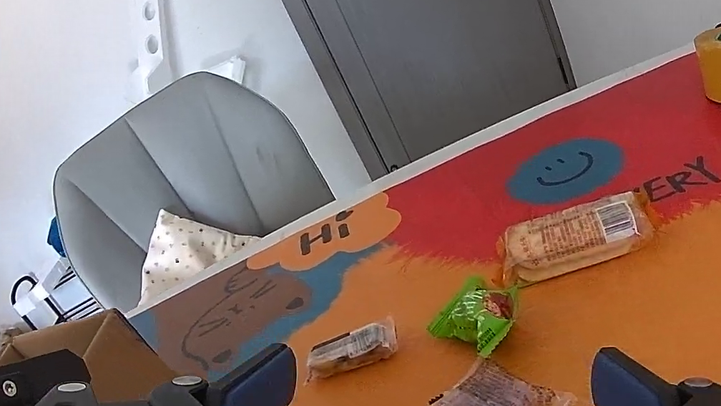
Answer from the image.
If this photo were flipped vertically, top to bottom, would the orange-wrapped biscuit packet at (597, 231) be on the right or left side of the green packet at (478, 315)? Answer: right
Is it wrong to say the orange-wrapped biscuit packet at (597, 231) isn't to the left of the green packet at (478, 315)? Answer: no
